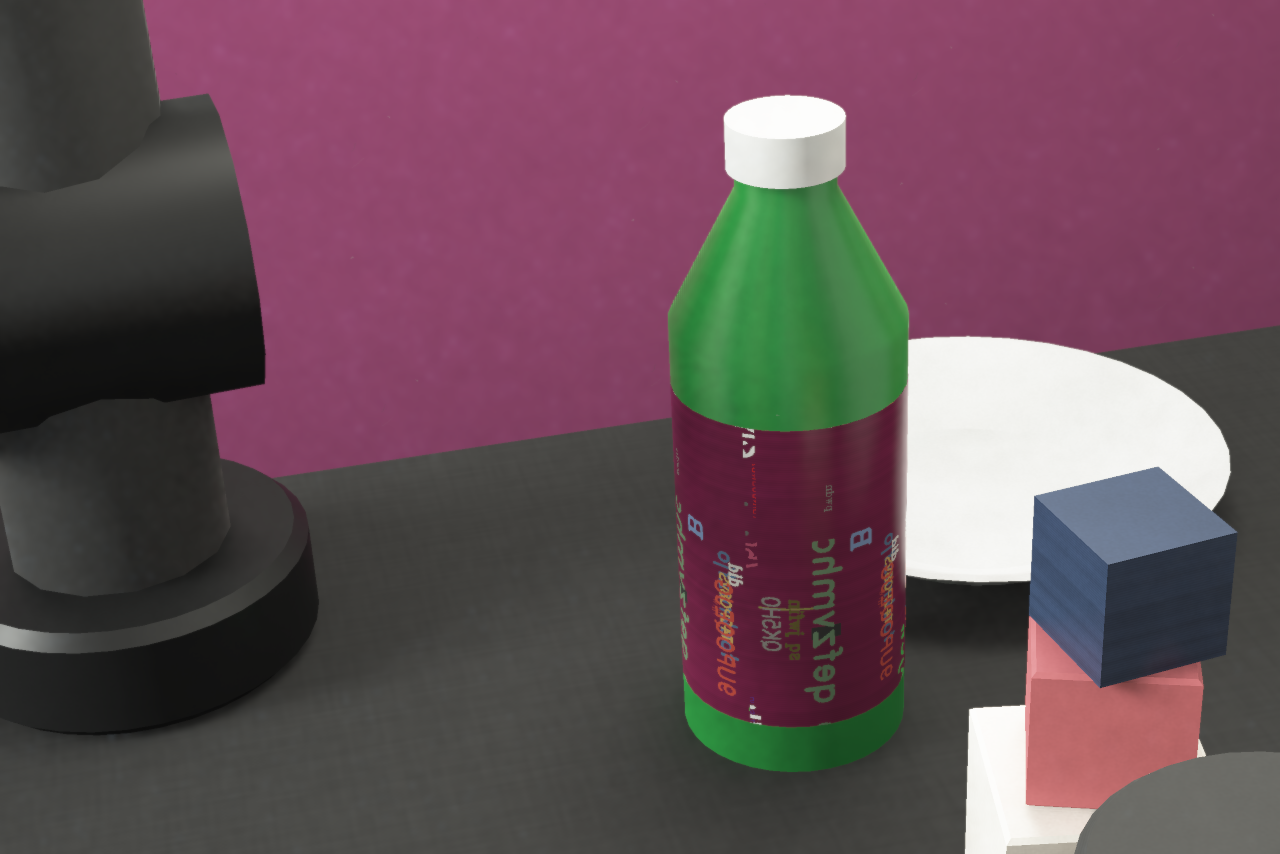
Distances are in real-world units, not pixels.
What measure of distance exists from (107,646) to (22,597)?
37mm

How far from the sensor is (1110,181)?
103.1 cm

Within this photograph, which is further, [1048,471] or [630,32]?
[630,32]

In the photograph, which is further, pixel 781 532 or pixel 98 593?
pixel 98 593

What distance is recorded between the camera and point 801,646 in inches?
23.13

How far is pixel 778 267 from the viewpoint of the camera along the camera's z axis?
1.798 feet

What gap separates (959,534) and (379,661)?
18.7 cm

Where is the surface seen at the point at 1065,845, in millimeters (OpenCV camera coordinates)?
(84, 83, 440)

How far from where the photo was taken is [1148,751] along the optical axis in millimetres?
437

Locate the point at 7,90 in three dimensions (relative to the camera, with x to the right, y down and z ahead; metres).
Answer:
(-0.164, -0.087, 0.577)

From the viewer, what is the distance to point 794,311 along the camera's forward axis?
21.57 inches

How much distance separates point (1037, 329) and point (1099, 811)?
71.9 cm

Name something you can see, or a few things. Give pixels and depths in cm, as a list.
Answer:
- bottle [790,457]: 56.0 cm

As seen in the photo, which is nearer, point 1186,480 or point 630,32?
point 1186,480

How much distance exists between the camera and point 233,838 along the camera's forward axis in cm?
59.3

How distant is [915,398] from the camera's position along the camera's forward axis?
30.41 inches

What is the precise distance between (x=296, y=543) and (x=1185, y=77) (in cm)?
53.5

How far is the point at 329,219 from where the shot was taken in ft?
3.122
